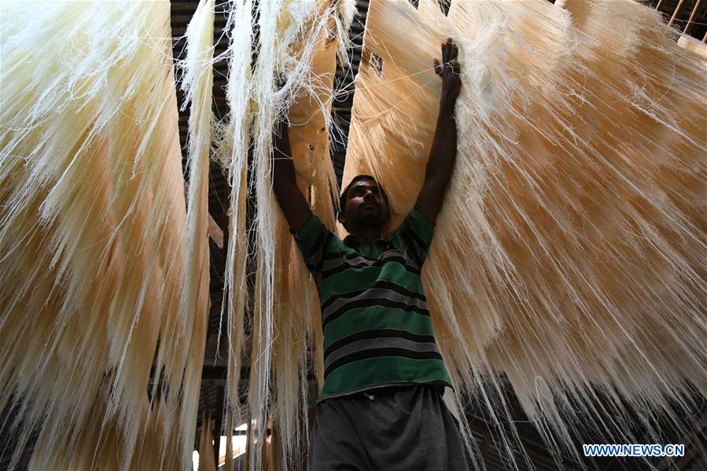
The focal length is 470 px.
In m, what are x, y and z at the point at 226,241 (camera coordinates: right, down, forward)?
(-0.45, 0.02, 1.65)

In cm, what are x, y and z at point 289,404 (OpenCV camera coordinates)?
(-16, 42, 117)

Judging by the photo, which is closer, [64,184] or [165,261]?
[64,184]

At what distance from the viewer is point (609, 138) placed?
41.0 inches

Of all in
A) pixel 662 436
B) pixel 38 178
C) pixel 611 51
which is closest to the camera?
pixel 38 178

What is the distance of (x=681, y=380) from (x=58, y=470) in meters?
1.47

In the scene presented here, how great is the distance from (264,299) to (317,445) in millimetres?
323

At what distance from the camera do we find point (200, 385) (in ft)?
3.51

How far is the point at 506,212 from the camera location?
1.09 m

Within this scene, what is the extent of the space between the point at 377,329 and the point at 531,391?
1.74 feet

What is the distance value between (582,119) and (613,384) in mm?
686

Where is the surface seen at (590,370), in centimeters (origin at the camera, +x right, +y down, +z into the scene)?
(59, 34, 117)

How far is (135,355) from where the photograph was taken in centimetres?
101

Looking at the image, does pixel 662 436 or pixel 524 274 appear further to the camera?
pixel 662 436

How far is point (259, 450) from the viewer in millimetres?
1022

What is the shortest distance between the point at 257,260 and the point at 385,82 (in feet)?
1.86

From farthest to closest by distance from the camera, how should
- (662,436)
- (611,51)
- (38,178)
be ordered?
(662,436)
(611,51)
(38,178)

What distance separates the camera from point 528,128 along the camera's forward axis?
1.05 metres

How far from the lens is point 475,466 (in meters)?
1.22

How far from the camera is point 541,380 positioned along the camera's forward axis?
1.19 m

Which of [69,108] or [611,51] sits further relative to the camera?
[611,51]

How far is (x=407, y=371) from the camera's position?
3.02 feet

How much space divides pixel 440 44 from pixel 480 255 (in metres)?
0.52
